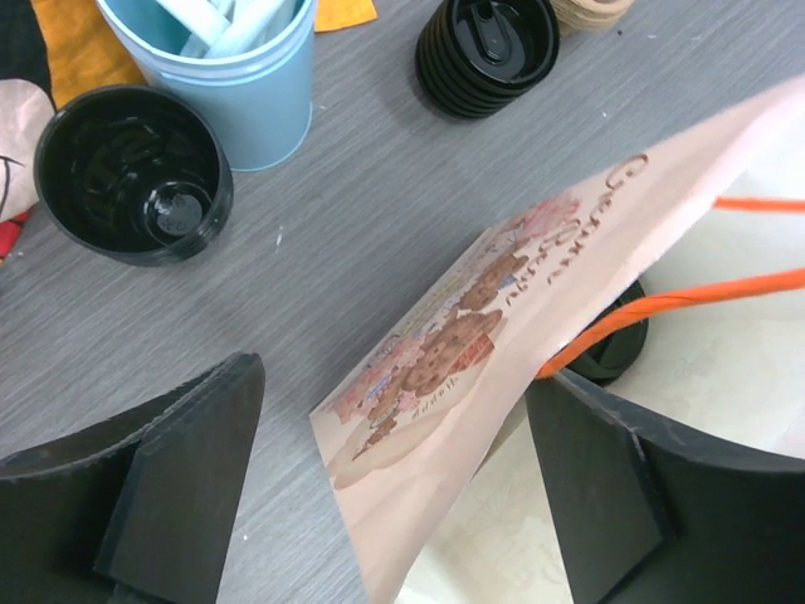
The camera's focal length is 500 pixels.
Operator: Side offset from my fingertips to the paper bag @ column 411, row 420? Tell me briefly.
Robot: Roughly 0.7 cm right for the paper bag @ column 411, row 420.
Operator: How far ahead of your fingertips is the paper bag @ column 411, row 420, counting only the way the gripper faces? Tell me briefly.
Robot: 1.0 cm from the fingertips.
